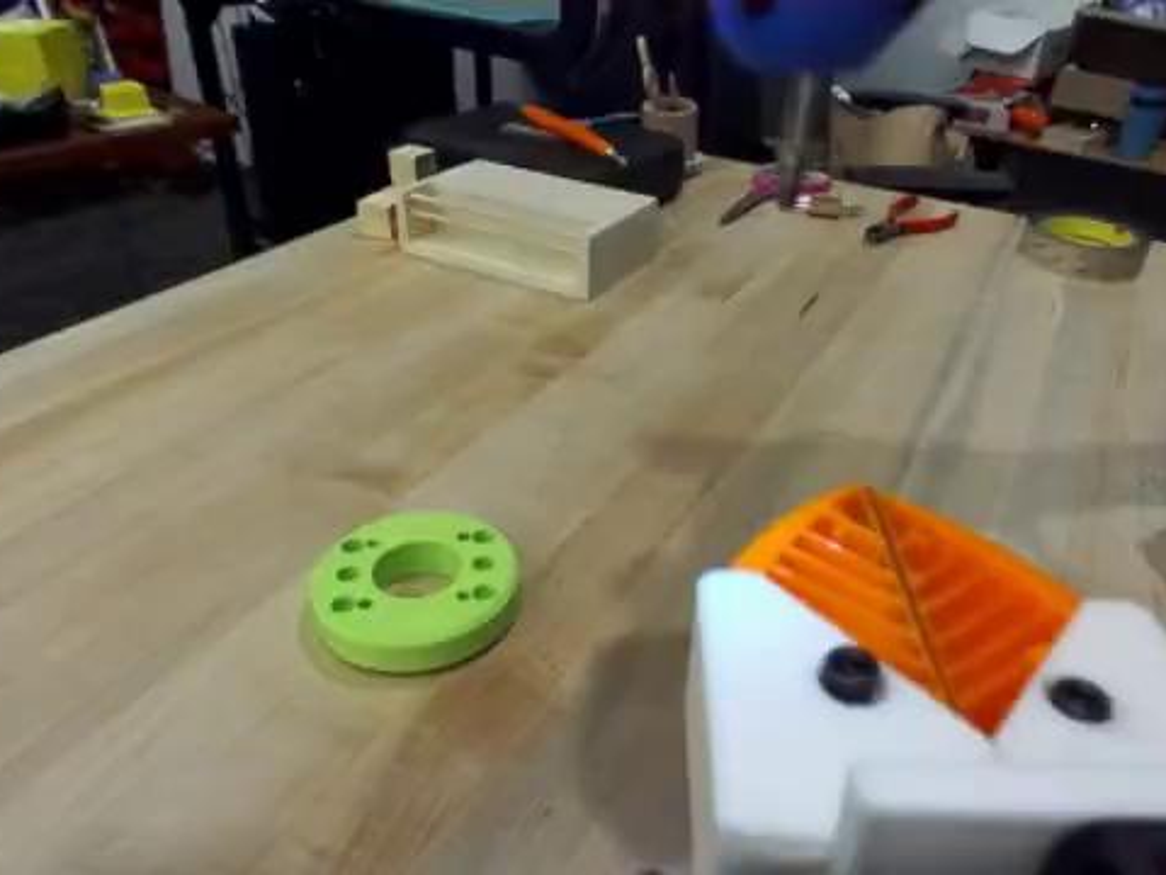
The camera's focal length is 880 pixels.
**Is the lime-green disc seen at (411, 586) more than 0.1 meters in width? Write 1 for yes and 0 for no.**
0

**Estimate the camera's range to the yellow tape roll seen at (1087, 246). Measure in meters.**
about 0.759 meters

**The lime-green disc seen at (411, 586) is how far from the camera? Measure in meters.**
about 0.401 meters

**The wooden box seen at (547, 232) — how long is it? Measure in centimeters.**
about 21.3 centimeters

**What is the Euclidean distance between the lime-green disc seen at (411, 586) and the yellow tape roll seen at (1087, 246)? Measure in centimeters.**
about 64.3 centimeters

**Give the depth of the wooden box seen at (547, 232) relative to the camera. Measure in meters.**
about 0.687 meters

